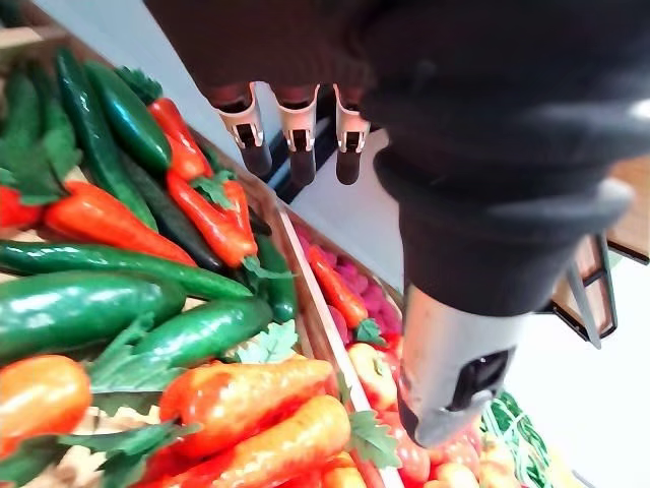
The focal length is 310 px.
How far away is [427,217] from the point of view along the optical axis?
6.4 centimetres

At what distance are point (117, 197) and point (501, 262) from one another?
1.094ft

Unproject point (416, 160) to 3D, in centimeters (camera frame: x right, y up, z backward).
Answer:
(1.6, 1.8, -6.0)

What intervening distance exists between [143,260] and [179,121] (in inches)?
10.37

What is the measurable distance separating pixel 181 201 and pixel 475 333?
0.360 meters

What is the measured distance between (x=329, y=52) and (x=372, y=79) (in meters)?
0.011

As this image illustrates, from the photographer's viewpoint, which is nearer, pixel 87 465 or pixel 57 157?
pixel 87 465

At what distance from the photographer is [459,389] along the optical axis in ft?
0.295

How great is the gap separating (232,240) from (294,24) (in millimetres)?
321

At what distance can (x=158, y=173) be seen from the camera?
0.367 metres

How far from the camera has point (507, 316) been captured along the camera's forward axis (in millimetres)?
73

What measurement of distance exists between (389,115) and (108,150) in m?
0.359

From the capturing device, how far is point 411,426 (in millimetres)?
109

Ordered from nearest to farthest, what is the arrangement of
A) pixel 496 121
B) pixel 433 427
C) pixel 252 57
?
pixel 496 121 < pixel 252 57 < pixel 433 427

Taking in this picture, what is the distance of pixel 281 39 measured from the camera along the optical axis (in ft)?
0.214

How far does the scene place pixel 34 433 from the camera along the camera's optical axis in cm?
12.2

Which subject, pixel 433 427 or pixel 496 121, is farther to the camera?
pixel 433 427

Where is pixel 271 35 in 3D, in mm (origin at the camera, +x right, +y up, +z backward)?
(-13, 46, -65)

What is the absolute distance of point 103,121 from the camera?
32.6 cm

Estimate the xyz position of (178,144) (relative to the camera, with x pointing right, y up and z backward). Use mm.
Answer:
(-206, 144, -409)

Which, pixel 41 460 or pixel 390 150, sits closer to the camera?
pixel 390 150

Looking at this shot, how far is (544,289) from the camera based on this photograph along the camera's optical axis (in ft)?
0.229

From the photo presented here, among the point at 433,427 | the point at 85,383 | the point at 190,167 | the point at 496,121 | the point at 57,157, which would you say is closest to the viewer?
the point at 496,121
